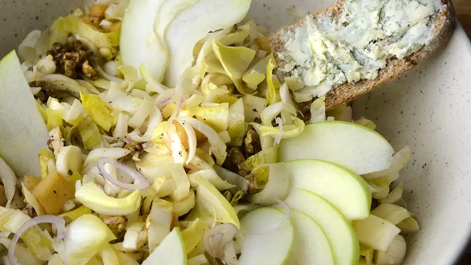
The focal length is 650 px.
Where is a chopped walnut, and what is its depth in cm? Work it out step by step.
Location: (74, 59)
Edge pixels: (52, 47), (97, 73)
Size in pixels = sqrt((97 - 52)^2 + (73 - 47)^2) = 52 px
Real size ≈ 2.9 cm
Distance = focal length * real size / size in pixels = 650 * 2.9 / 52 = 36.2 cm
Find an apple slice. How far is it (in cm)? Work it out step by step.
Location: (16, 118)
Edge pixels: (2, 59), (27, 174)
Size in pixels = sqrt((27 - 2)^2 + (174 - 59)^2) = 118 px
Real size ≈ 6.0 cm
Distance = focal length * real size / size in pixels = 650 * 6.0 / 118 = 33.1 cm
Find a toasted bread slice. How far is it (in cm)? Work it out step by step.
Location: (391, 61)
Edge pixels: (280, 79), (452, 7)
Size in pixels = sqrt((452 - 280)^2 + (79 - 7)^2) = 186 px
Real size ≈ 9.3 cm
Distance = focal length * real size / size in pixels = 650 * 9.3 / 186 = 32.5 cm
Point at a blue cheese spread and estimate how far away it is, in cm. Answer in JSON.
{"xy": [356, 39], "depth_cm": 32.7}
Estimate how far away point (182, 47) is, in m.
0.354
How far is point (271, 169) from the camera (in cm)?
30.8
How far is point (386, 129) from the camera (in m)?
0.358
